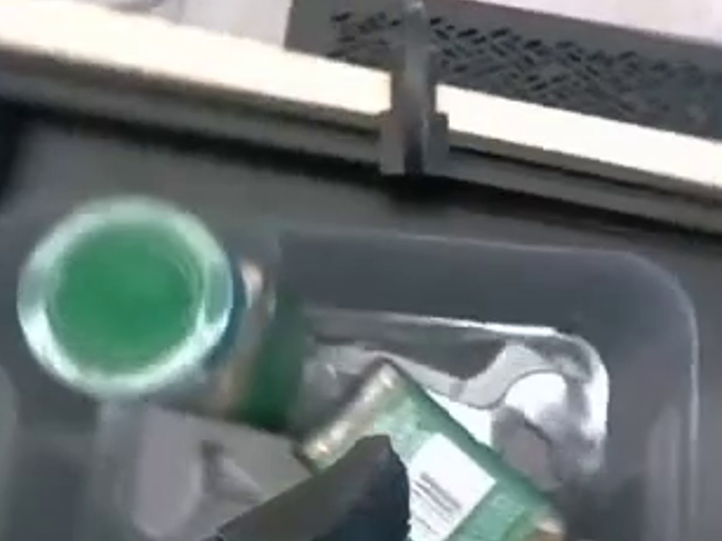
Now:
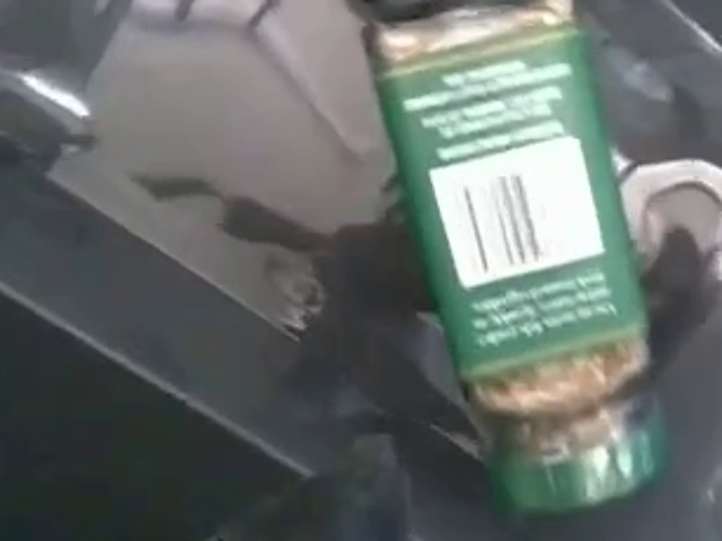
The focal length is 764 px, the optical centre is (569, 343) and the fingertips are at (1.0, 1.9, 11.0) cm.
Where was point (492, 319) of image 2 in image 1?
out of view
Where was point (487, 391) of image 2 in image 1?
out of view
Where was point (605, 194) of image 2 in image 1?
[473, 449]
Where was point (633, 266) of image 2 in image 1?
[517, 477]
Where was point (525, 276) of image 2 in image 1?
[461, 524]
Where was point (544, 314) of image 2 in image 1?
[486, 537]
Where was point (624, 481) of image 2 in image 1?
out of view
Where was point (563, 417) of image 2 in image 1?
out of view
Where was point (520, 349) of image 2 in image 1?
out of view
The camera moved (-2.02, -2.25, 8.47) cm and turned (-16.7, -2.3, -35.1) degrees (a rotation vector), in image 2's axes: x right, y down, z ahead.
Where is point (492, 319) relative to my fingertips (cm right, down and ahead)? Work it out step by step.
Match in image 1: out of view, so can't triangulate
Depth ≈ 15.2 cm
Right of the camera = (x - centre x) × depth / focal length = (492 - 569) × 15.2 / 764 = -1.5 cm
Down from the camera = (y - centre y) × depth / focal length = (319 - 343) × 15.2 / 764 = -0.5 cm
From the fingertips = (right, down, depth) - fingertips = (-1.5, -0.5, 15.2) - (1.0, 1.9, 11.0) = (-2.5, -2.4, 4.2) cm
Between the fingers? no
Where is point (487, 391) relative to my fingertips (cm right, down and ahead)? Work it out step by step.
Match in image 1: out of view, so can't triangulate
Depth ≈ 15.8 cm
Right of the camera = (x - centre x) × depth / focal length = (487 - 569) × 15.8 / 764 = -1.7 cm
Down from the camera = (y - centre y) × depth / focal length = (391 - 343) × 15.8 / 764 = 1.0 cm
From the fingertips = (right, down, depth) - fingertips = (-1.7, 1.0, 15.8) - (1.0, 1.9, 11.0) = (-2.7, -0.9, 4.8) cm
Between the fingers? no
